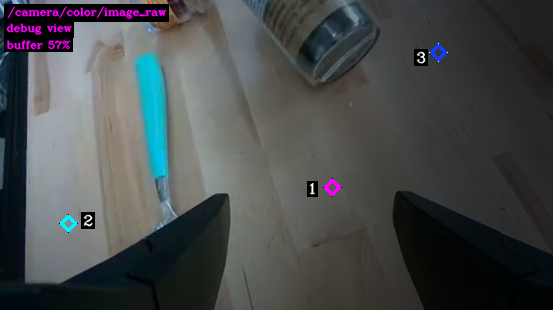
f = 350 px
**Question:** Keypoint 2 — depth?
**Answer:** about 255 mm

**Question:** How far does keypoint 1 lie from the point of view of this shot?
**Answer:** about 223 mm

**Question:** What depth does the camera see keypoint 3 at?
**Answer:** about 242 mm

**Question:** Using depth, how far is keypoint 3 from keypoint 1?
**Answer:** about 123 mm

